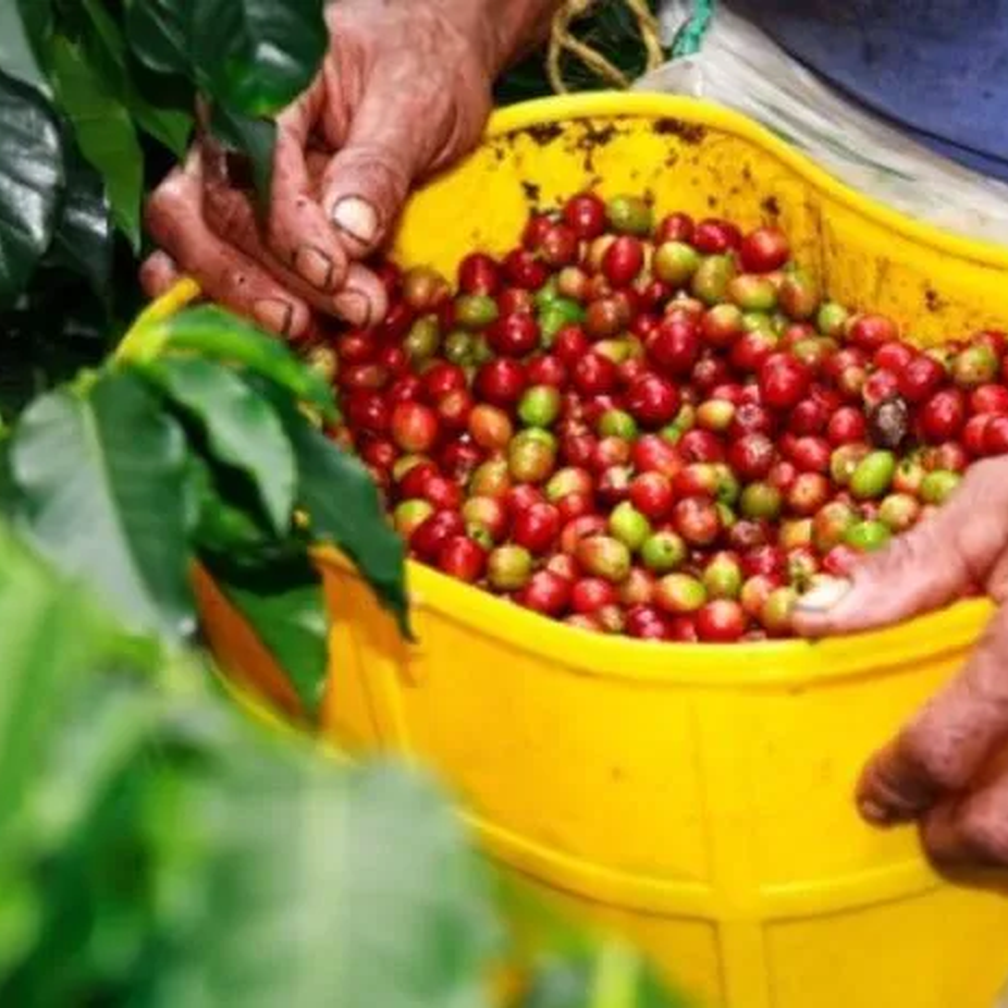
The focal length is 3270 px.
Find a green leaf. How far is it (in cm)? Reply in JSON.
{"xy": [109, 497], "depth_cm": 111.2}
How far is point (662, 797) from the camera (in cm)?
158.2
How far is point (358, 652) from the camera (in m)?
1.642
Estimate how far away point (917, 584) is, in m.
1.542
